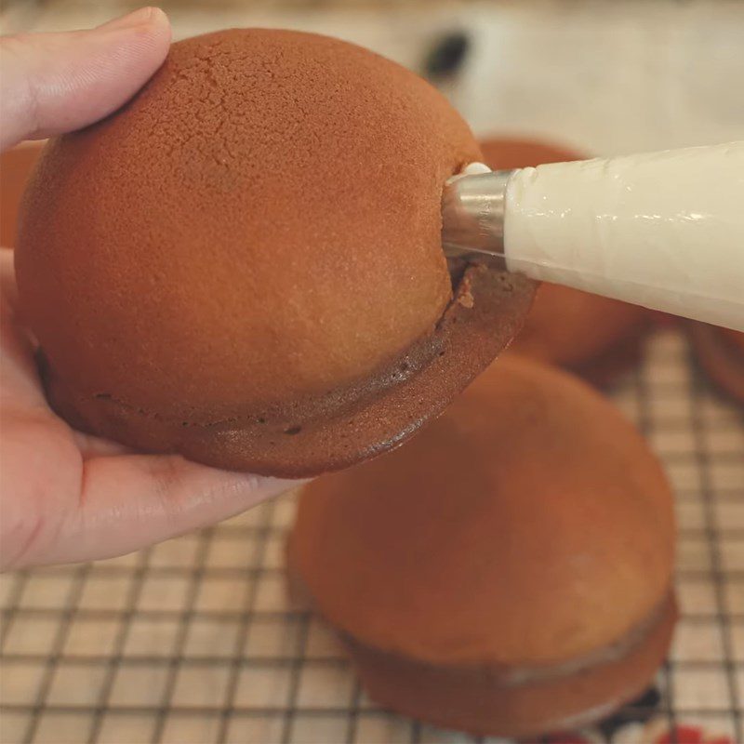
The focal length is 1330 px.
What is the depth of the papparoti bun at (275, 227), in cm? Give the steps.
Endpoints: (16, 281), (531, 281)
Real span ≈ 9.9 cm
Span in the image = 531 − 16 = 515 px
Distance = focal length × real span / span in the image = 1330 × 9.9 / 515 = 25.6 cm
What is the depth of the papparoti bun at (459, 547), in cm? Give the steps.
Endpoints: (357, 666), (661, 466)
Real span ≈ 9.2 cm
Span in the image = √((661 − 357)² + (666 − 466)²) = 364 px
Distance = focal length × real span / span in the image = 1330 × 9.2 / 364 = 33.6 cm
